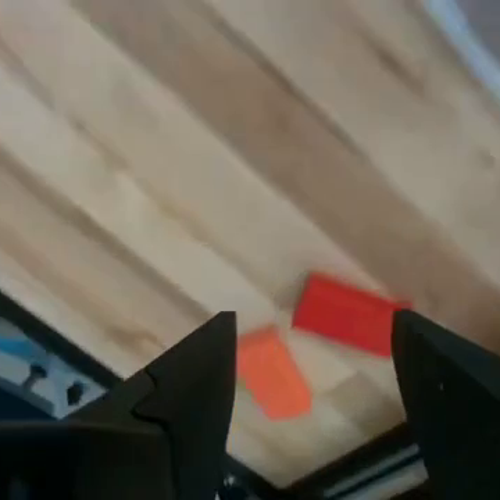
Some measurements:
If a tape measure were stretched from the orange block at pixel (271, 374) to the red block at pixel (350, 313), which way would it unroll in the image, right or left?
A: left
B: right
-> B
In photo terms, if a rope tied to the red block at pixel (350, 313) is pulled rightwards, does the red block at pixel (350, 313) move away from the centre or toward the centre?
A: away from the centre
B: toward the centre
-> A
